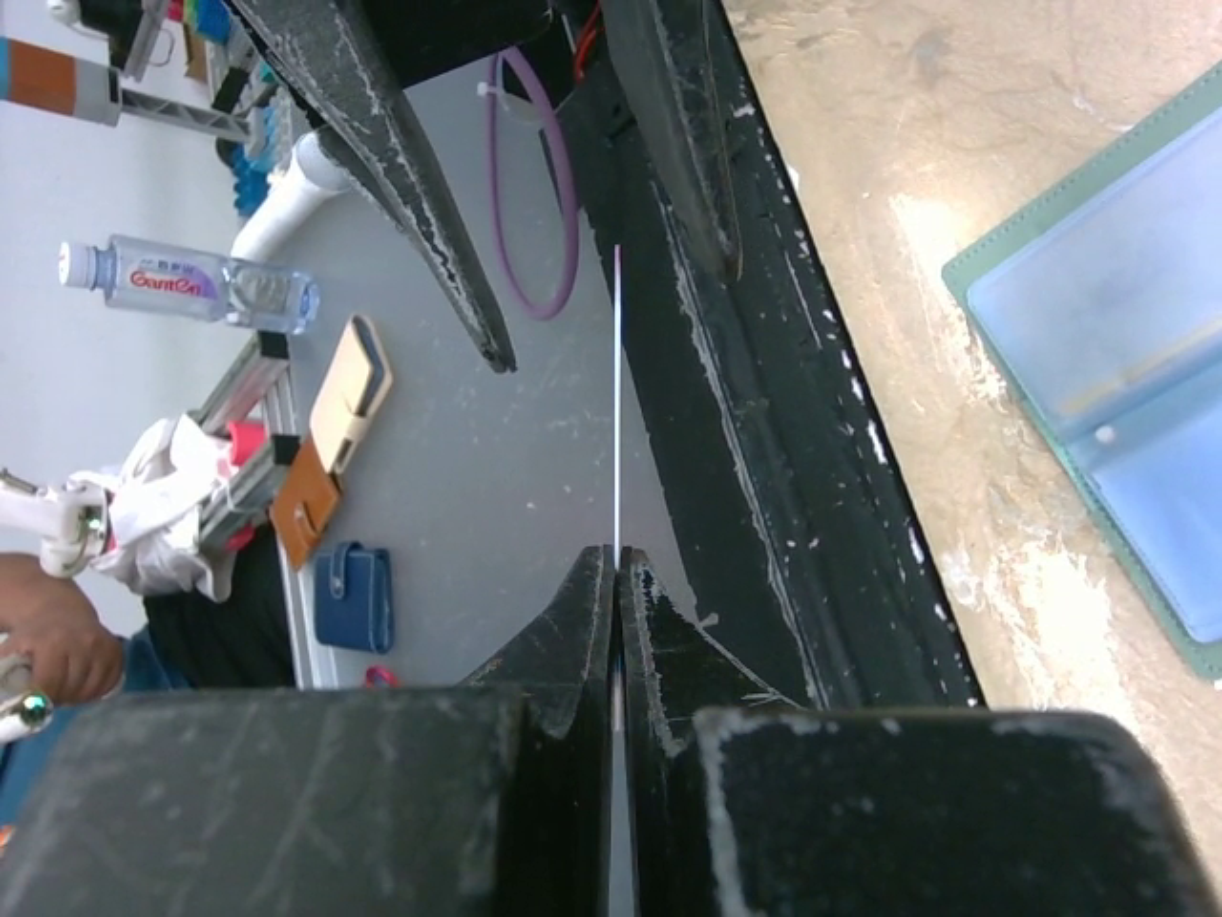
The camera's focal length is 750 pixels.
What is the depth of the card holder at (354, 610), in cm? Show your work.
Physical span ≈ 7.8 cm
Edge pixels: (354, 543), (354, 648)
Span in pixels = 648 − 543 = 105 px
Depth = focal length × physical span / span in pixels = 750 × 7.8 / 105 = 55.7 cm
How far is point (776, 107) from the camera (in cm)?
33.5
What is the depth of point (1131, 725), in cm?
23.6
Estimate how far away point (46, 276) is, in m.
2.11
